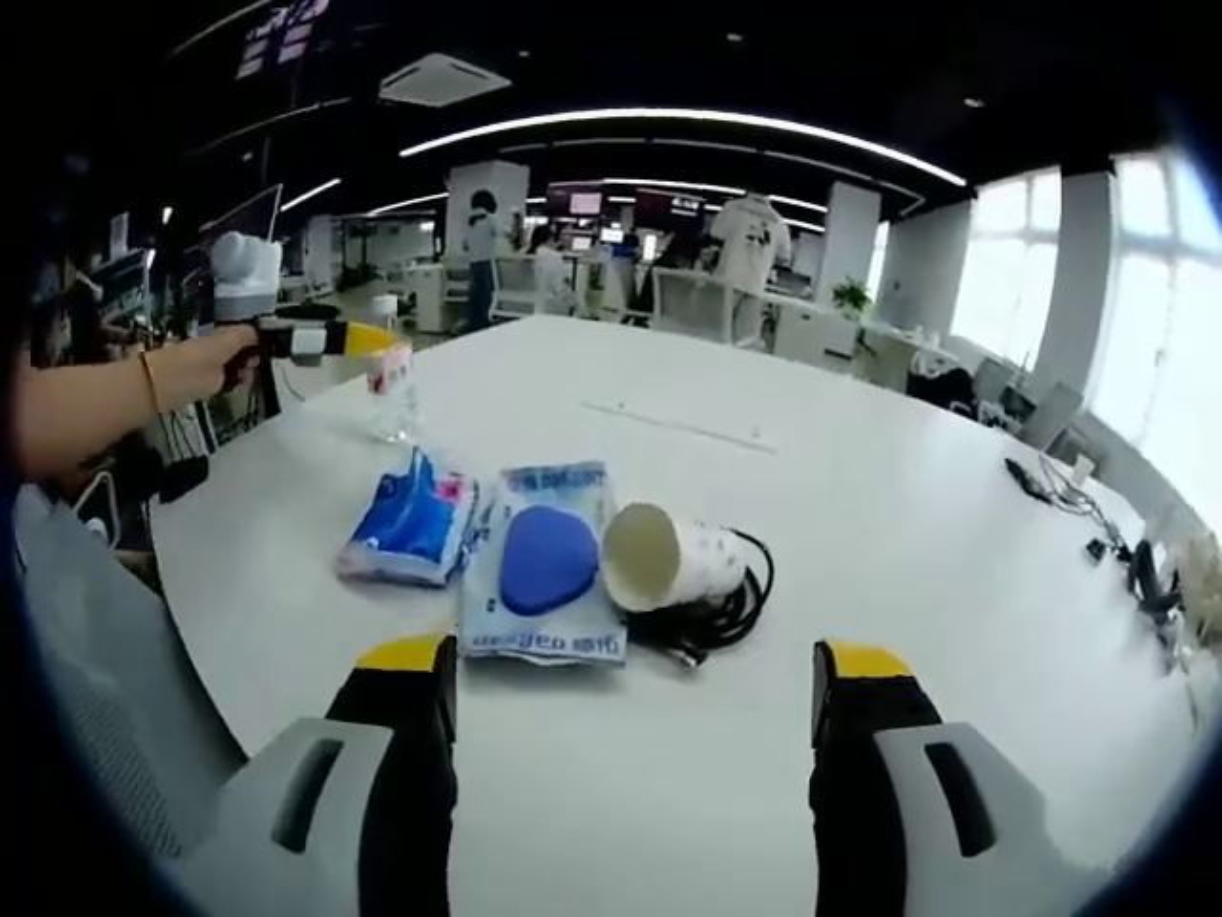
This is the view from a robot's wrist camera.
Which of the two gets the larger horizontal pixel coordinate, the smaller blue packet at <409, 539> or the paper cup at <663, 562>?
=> the paper cup
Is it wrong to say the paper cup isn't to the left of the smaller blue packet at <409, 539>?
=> no
